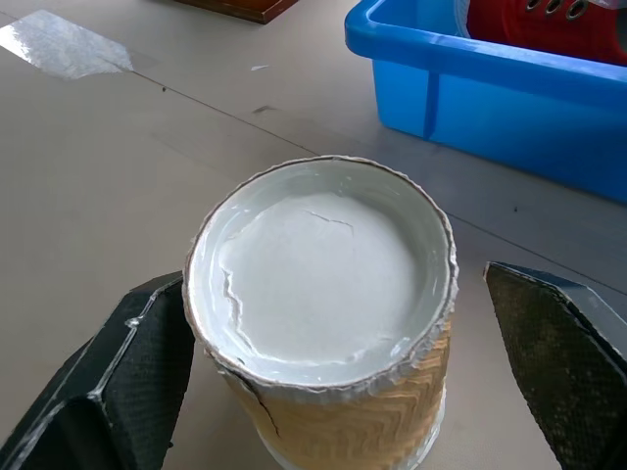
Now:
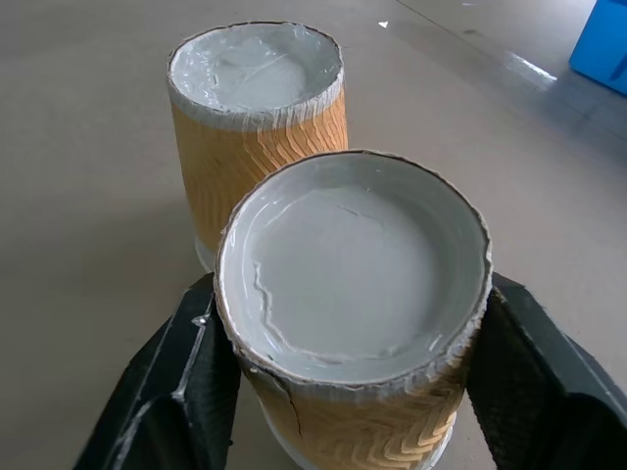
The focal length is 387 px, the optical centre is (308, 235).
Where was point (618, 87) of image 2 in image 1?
[442, 138]
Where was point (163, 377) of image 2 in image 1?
on the gripper
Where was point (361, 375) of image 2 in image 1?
moved
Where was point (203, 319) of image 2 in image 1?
on the gripper
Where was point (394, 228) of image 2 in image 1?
moved
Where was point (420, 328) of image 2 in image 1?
moved
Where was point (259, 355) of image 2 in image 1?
on the gripper
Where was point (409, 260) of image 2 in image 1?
moved
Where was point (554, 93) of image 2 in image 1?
hidden
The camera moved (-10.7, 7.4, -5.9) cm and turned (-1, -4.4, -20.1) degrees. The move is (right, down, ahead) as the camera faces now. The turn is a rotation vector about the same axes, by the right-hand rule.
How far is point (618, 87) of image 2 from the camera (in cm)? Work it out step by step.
Match in image 1: (442, 138)
Lens distortion: small
With the camera's turn undone = (442, 138) rotated by (1, 4.4, 20.1) degrees = (504, 187)
Disparity in x = 504 - 618 = -114 px
Pixels from centre = 504 - 308 = 196 px
Depth = (focal length · move right - pixels from centre · move ahead) / disparity = (387 · (-10.7) - 196 · (-5.9)) / (-114) = (-4140.9 - (-1156.4)) / (-114) = -2984.5 / (-114) = 26.2 cm
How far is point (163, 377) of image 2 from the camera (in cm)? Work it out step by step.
Match in image 1: it moves with the camera, so can't triangulate
Depth by eye ≈ 6.1 cm
